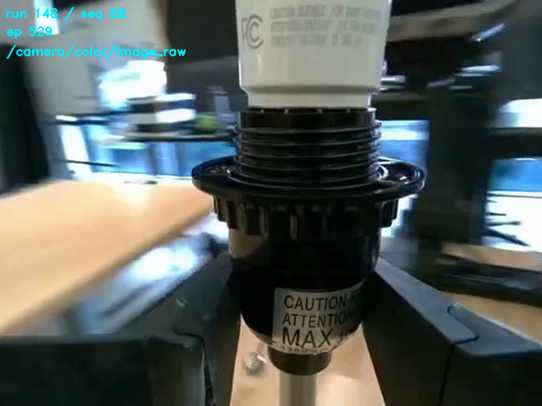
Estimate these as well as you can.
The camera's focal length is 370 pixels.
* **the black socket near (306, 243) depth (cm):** 7.8
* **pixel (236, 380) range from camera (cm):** 42.4
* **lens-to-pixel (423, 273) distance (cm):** 56.6
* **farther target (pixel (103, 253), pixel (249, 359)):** pixel (103, 253)
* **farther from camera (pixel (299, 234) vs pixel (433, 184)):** pixel (433, 184)
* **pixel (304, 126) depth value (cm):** 7.6
